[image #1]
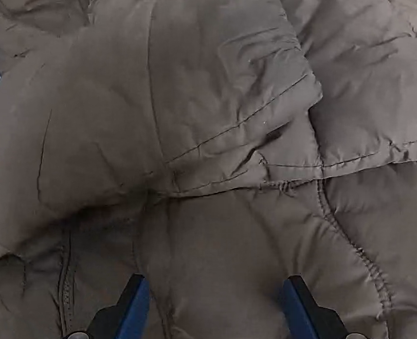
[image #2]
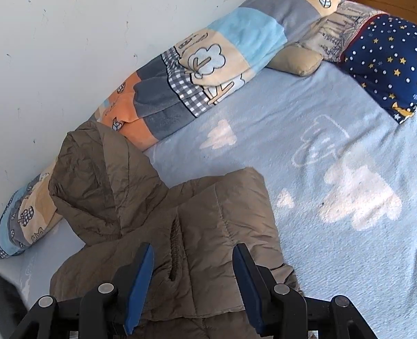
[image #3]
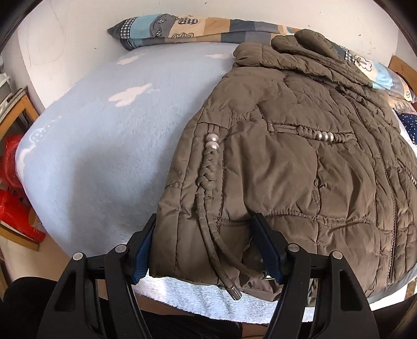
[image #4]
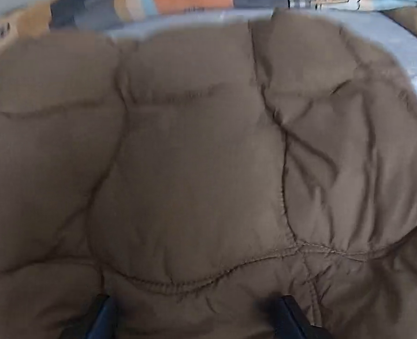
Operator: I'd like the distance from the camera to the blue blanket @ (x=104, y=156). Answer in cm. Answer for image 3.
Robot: 18.4
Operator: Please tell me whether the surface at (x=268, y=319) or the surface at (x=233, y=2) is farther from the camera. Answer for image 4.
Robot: surface at (x=233, y=2)
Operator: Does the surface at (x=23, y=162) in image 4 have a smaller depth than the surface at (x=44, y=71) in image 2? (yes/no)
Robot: yes
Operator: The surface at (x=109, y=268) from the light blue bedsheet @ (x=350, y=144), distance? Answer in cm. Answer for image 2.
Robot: 43.7
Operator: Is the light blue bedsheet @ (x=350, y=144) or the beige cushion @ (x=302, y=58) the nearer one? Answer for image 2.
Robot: light blue bedsheet
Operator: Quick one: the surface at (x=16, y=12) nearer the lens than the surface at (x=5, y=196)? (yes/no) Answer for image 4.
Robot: no
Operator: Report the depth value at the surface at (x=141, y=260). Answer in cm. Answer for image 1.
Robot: 13.4
